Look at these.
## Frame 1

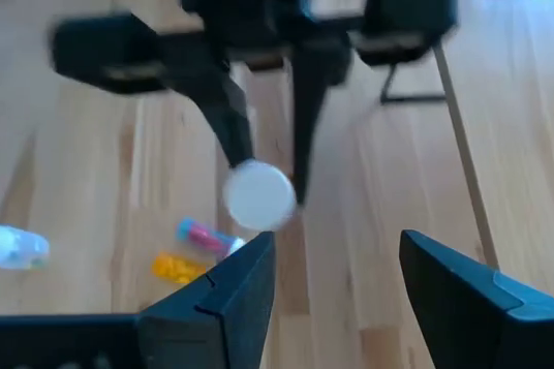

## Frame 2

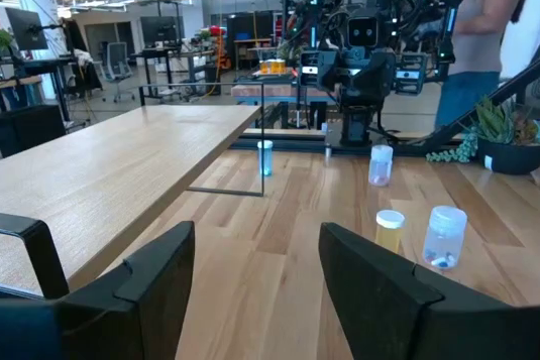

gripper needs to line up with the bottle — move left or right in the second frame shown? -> Right
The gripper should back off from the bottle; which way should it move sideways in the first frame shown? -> Right
